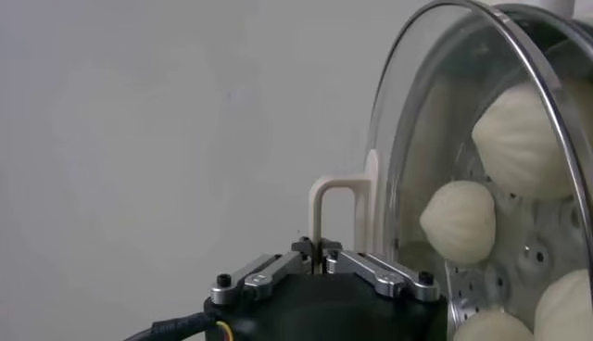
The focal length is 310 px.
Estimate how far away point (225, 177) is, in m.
0.539
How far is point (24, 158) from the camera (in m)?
0.538
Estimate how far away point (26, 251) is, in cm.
55.5
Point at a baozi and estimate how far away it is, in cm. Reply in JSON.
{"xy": [458, 221], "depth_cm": 26.7}
